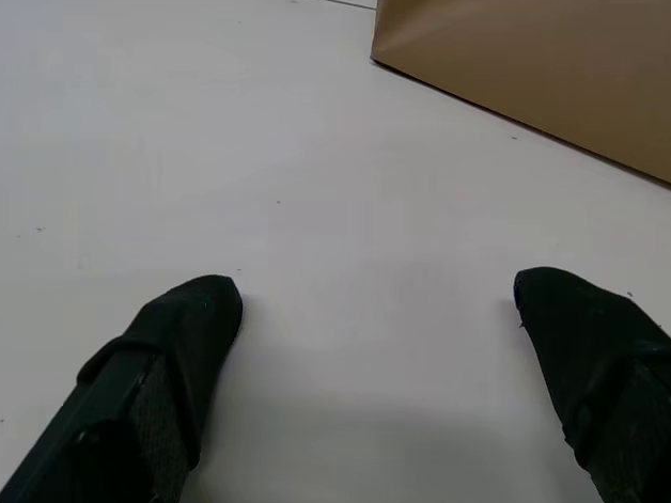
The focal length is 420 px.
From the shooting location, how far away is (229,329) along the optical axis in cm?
9.4

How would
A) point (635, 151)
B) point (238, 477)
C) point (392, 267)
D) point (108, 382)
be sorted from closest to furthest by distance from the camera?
1. point (108, 382)
2. point (238, 477)
3. point (392, 267)
4. point (635, 151)

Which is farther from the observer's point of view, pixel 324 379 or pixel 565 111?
pixel 565 111

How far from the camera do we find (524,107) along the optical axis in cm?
17.1

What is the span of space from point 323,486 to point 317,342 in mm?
31

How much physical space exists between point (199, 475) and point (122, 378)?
0.105 ft

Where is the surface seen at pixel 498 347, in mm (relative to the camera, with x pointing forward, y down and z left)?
(102, 23, -39)

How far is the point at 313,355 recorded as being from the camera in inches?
3.89

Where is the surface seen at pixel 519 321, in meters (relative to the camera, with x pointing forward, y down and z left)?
(0.106, 0.018, -0.047)

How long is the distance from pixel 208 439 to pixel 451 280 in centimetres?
7.1

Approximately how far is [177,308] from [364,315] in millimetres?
48

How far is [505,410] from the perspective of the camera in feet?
0.300

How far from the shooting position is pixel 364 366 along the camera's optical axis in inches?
3.84

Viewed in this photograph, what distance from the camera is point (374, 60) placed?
201 millimetres

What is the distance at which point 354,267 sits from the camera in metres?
0.115

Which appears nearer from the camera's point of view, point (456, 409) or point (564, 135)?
point (456, 409)

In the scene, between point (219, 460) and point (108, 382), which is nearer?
point (108, 382)

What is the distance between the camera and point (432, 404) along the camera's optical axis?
0.092 m

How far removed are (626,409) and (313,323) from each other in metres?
0.064

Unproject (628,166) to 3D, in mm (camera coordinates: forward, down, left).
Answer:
(161, -33, -113)

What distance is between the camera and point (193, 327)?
76mm

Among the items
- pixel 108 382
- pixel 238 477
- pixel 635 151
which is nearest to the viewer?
pixel 108 382
